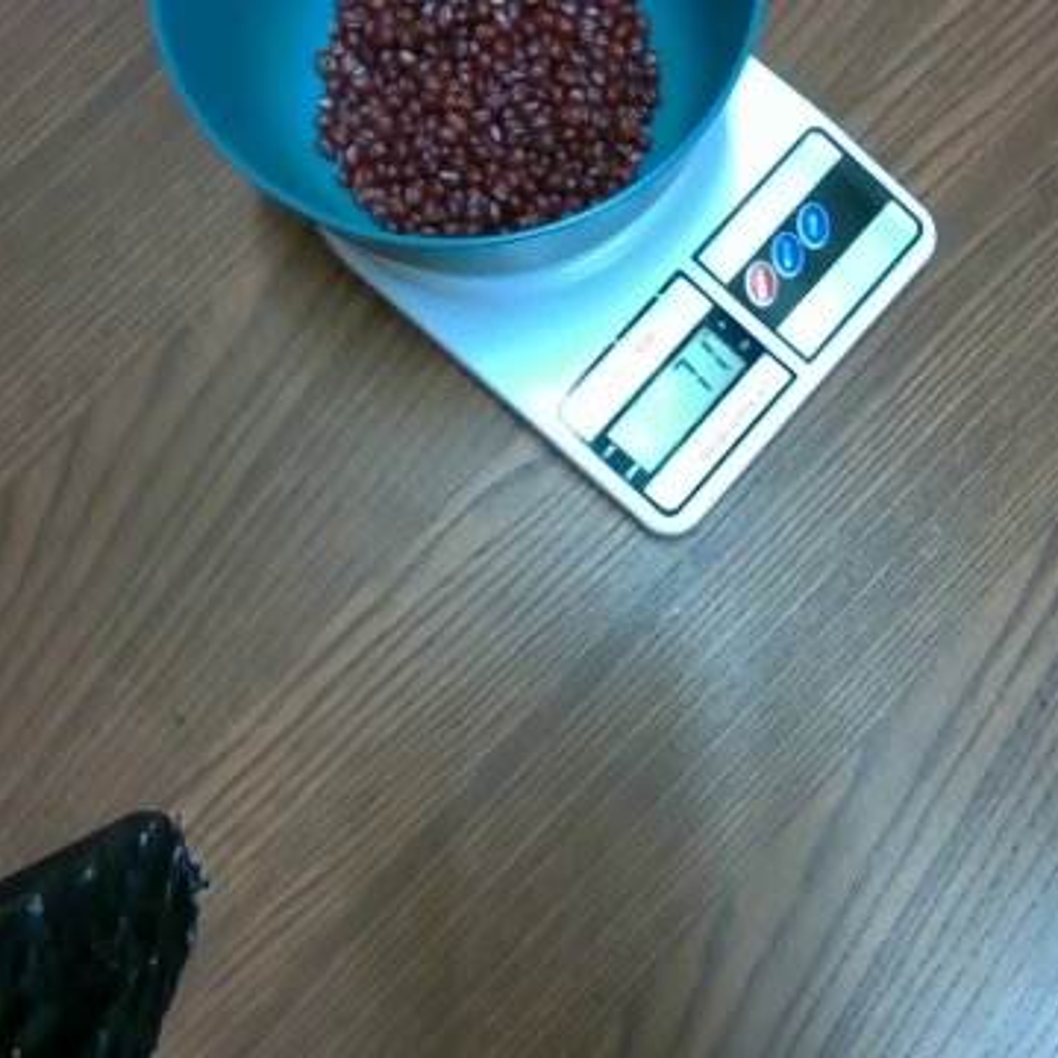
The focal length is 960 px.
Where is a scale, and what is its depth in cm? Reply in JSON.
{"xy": [659, 342], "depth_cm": 32.9}
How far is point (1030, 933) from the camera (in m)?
0.327
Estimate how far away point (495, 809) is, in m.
0.327
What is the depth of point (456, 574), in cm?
33.6
